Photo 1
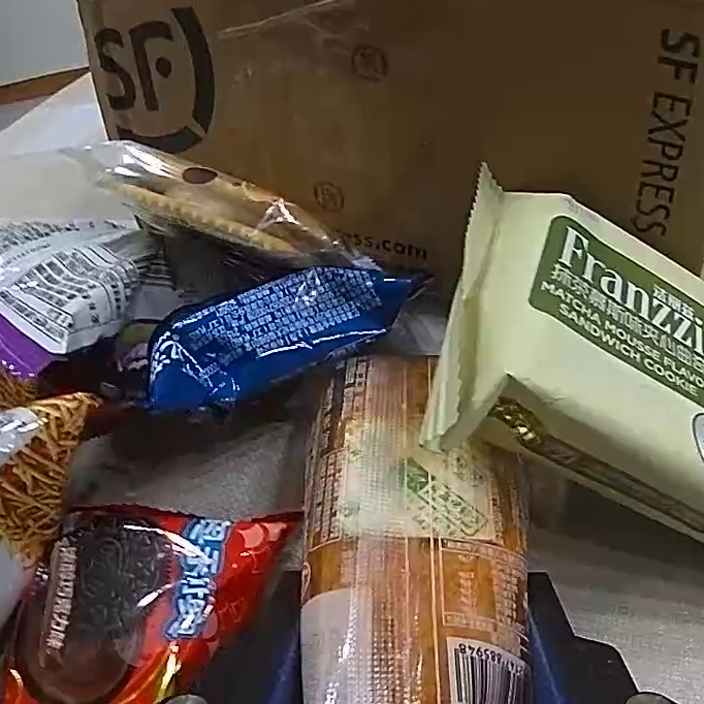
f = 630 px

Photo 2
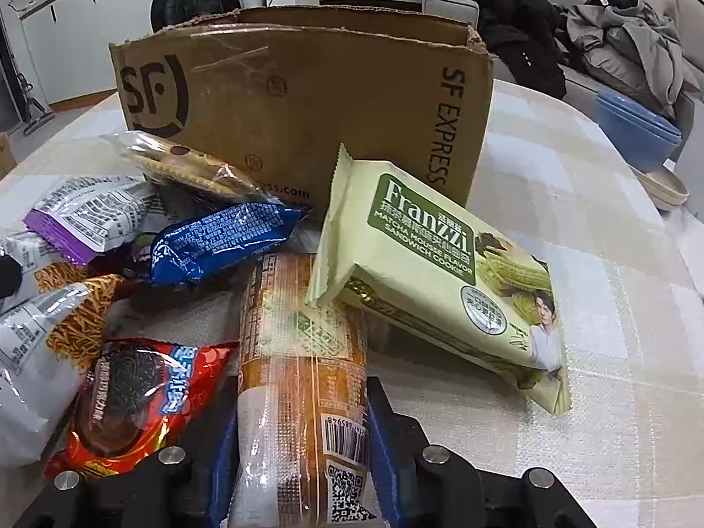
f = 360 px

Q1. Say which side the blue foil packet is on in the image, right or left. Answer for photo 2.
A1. left

